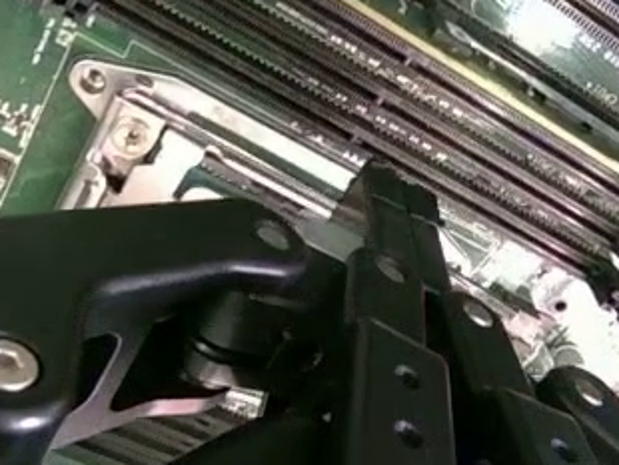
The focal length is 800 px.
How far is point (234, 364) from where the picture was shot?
0.108 metres

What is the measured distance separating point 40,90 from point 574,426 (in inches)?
5.10

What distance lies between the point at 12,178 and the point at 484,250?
112 millimetres

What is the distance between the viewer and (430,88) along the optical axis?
16.8 cm

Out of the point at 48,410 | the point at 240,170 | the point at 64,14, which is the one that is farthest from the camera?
the point at 240,170

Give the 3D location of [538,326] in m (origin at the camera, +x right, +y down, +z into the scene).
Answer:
(0.059, 0.024, 0.201)

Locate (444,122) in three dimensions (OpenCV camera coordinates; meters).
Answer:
(0.029, -0.023, 0.171)

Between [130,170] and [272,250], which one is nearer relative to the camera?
[272,250]

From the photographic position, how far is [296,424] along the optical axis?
8.6cm

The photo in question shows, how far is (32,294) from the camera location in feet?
0.266

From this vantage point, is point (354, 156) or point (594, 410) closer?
point (594, 410)

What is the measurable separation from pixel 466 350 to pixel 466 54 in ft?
0.189

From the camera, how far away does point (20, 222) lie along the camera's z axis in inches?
3.57

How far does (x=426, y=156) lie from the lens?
17.9 centimetres

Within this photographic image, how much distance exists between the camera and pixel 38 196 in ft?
0.609

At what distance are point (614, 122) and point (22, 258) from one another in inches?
5.06

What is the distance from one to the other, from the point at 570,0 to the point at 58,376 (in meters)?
0.120

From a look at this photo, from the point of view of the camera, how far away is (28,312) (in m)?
0.078

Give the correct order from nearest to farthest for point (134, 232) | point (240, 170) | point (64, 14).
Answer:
point (134, 232) → point (64, 14) → point (240, 170)

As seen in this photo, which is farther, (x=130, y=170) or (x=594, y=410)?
(x=130, y=170)

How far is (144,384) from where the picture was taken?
10.3 centimetres

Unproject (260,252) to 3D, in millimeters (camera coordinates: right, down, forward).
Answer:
(-7, 3, 108)
